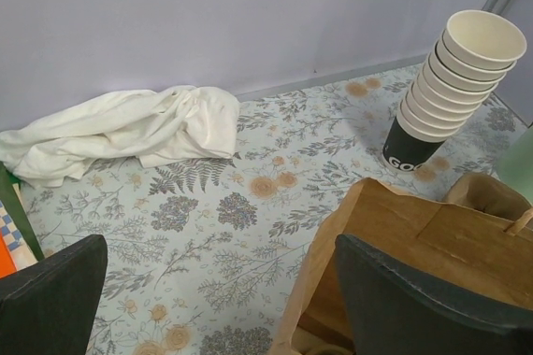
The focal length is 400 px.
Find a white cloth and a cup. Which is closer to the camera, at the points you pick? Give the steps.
White cloth: at (169, 126), depth ≈ 60.3 cm
Cup: at (483, 39), depth ≈ 47.6 cm
Comparison: 47.6 < 60.3
Closer: cup
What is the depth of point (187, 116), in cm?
61.7
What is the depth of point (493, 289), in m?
0.274
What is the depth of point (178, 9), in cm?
56.1
